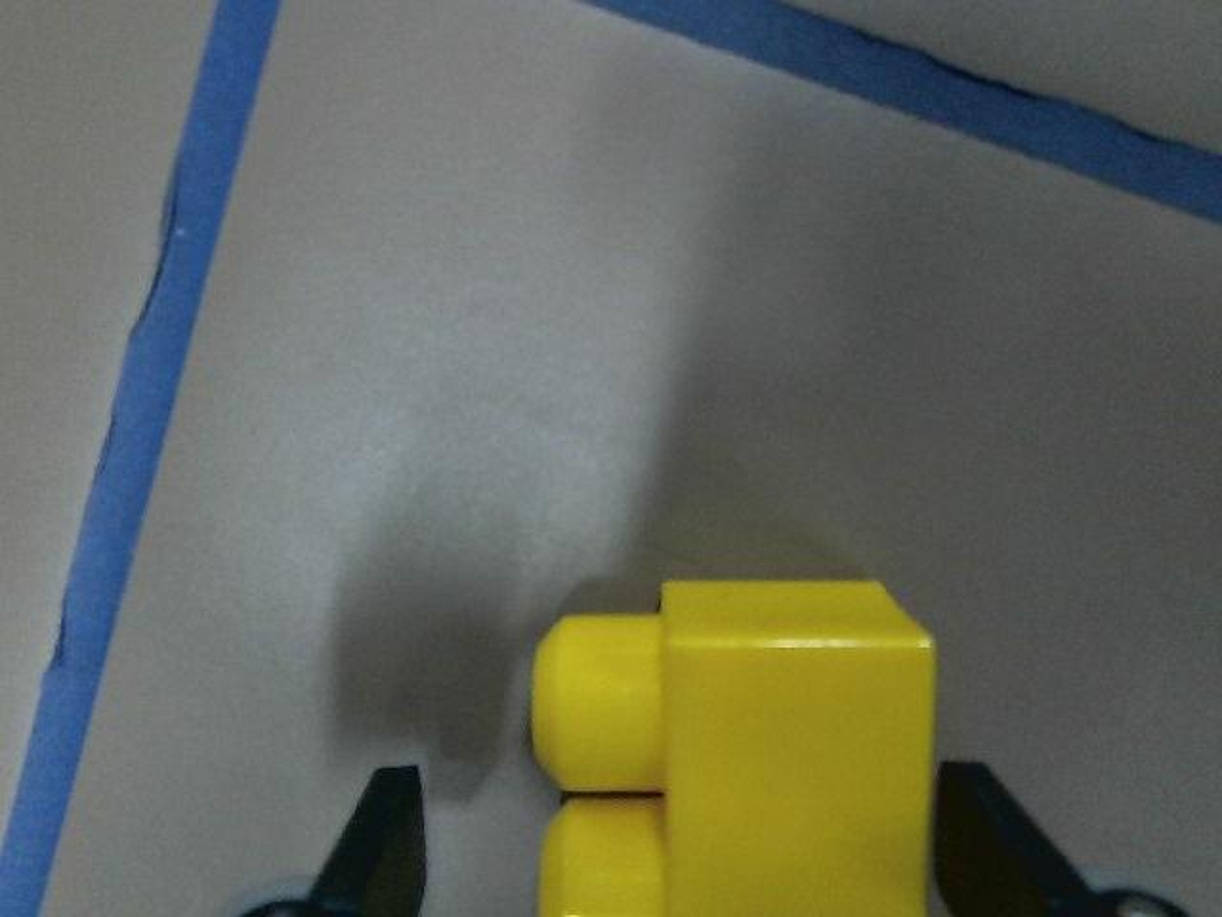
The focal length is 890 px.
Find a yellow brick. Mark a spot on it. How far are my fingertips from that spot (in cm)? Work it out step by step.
Where the fingertips would meet: at (684, 779), depth: about 16.0 cm
Yellow brick: at (793, 747), depth: about 12.4 cm
Forward = object depth - fingertip depth = 12.4 - 16.0 = -3.6 cm
Right of the fingertips: about 1.2 cm
Down from the fingertips: about -1.7 cm
Total distance = sqrt(forward^2 + right^2 + down^2) = sqrt((-3.6)^2 + 1.2^2 + (-1.7)^2) = 4.2 cm
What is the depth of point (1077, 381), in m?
0.147
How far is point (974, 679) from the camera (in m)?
0.155
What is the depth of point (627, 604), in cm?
15.5
